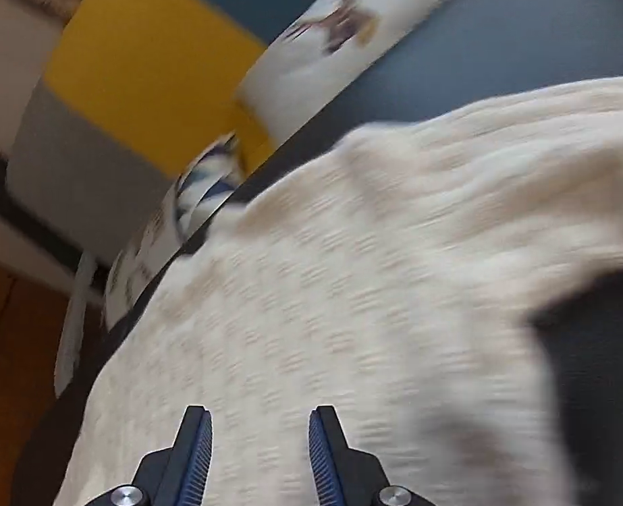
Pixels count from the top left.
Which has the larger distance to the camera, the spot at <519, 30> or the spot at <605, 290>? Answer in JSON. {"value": "spot at <519, 30>"}
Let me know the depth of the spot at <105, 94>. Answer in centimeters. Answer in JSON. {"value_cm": 85.2}
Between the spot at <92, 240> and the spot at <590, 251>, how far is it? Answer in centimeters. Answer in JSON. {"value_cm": 123.5}
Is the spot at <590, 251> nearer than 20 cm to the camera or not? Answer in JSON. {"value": true}
